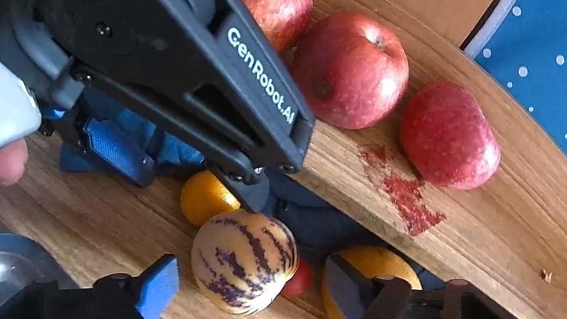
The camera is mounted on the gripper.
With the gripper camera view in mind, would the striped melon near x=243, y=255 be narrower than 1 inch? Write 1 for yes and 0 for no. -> 0
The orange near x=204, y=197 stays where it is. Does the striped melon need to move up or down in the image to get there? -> Up.
